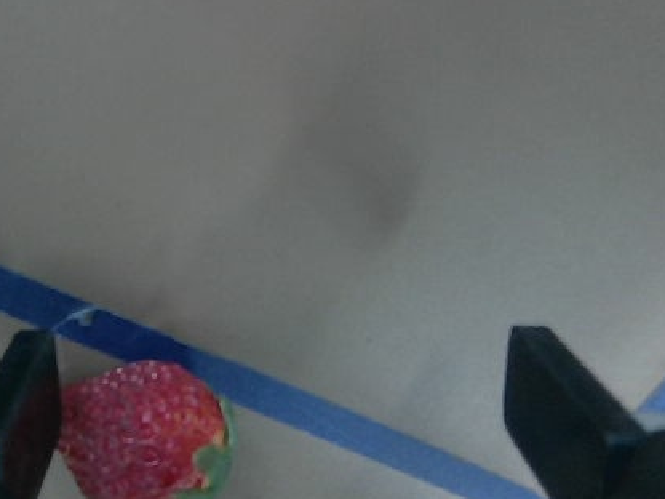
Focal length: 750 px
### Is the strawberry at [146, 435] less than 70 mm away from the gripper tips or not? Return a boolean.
true

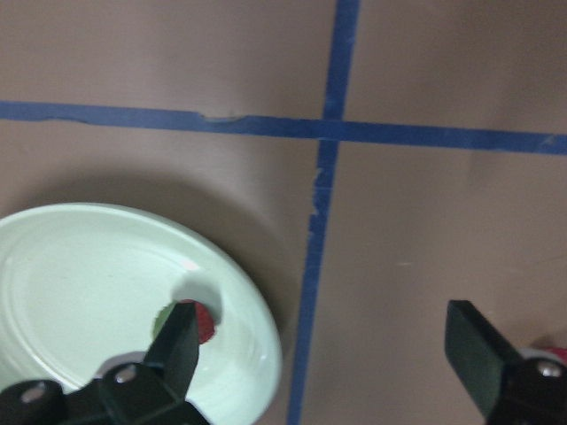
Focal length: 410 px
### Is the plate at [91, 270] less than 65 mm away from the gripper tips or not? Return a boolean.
false

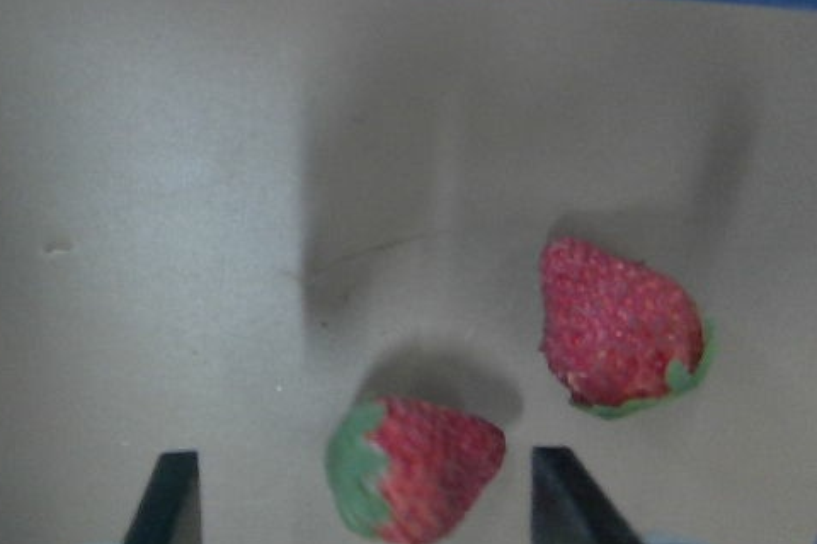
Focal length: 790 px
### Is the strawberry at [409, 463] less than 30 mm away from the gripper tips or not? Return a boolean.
true

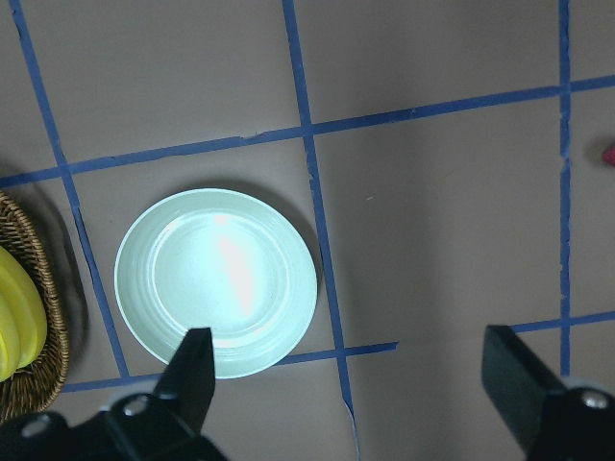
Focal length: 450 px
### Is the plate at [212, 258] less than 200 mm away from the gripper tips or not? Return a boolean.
false

